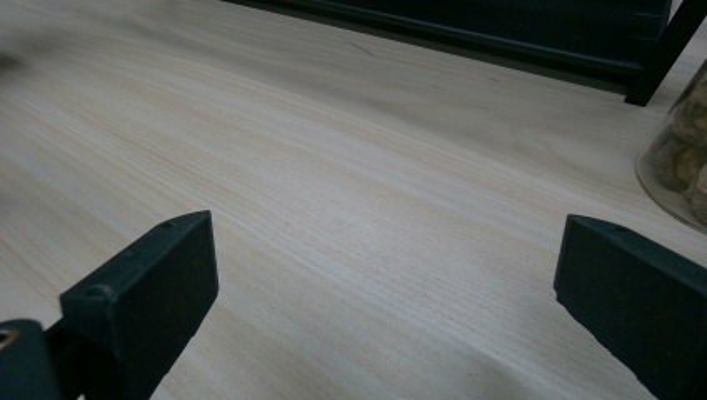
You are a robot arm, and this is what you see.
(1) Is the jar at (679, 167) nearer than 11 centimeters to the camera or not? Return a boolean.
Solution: false
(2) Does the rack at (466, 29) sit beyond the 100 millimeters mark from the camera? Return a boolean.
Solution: true
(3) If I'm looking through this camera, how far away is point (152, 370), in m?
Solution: about 0.061 meters
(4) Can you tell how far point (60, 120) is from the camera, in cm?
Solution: about 21.1 centimeters
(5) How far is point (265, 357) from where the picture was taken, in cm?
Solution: about 11.5 centimeters
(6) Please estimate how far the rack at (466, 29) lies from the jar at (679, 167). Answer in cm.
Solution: about 14.7 centimeters
